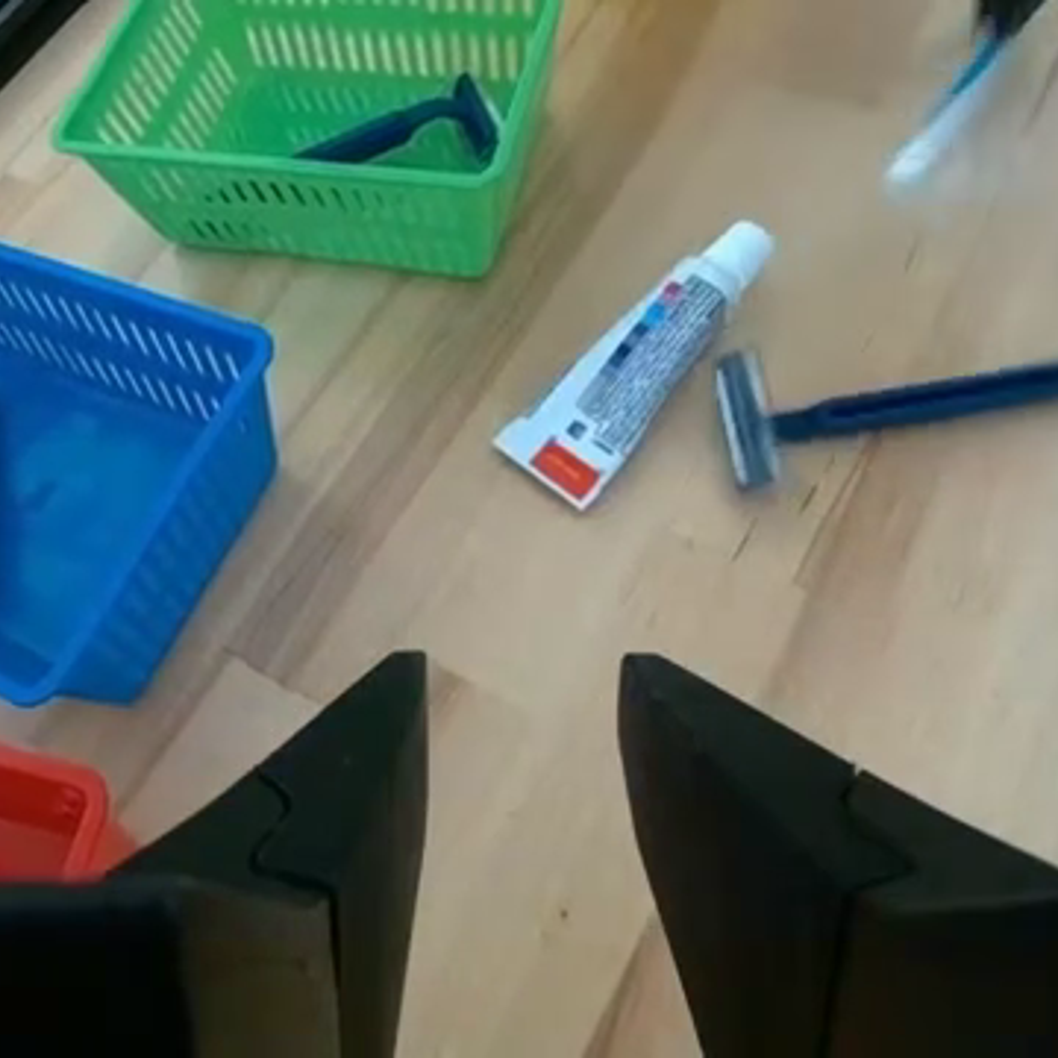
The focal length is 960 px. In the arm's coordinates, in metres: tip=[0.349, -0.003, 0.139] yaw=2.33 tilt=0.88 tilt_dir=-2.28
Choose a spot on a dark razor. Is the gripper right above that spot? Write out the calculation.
Dark razor: at (409, 130)
Spot straight below the gripper: (561, 906)
Gap right in the picture ~ -0.037 m
Gap up in the picture ~ 0.257 m
Picture right, in the arm's axes = (cos(yaw), sin(yaw)) = (cos(2.33), sin(2.33)) = (-0.688, 0.725)
Picture up, in the arm's axes = (-sin(yaw), cos(yaw)) = (-0.725, -0.688)
Move = gap right * picture right + gap up * picture up = -0.037 * (-0.688, 0.725) + 0.257 * (-0.725, -0.688) = (-0.161, -0.204) m
Goal = tip + move = (0.349, -0.003) + (-0.161, -0.204) = (0.188, -0.207) m
Length of the move = sqrt((-0.161)**2 + (-0.204)**2) = 0.260 m
Lined up (within 0.02 m)? 0.260 >= 0.02, so no
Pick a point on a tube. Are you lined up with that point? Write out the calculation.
Tube: at (636, 368)
Spot straight below the gripper: (561, 906)
Gap right in the picture ~ 0.032 m
Gap up in the picture ~ 0.145 m
Picture right, in the arm's axes = (cos(yaw), sin(yaw)) = (cos(2.33), sin(2.33)) = (-0.688, 0.725)
Picture up, in the arm's axes = (-sin(yaw), cos(yaw)) = (-0.725, -0.688)
Move = gap right * picture right + gap up * picture up = 0.032 * (-0.688, 0.725) + 0.145 * (-0.725, -0.688) = (-0.127, -0.077) m
Goal = tip + move = (0.349, -0.003) + (-0.127, -0.077) = (0.222, -0.080) m
Length of the move = sqrt((-0.127)**2 + (-0.077)**2) = 0.149 m
Lined up (within 0.02 m)? 0.149 >= 0.02, so no
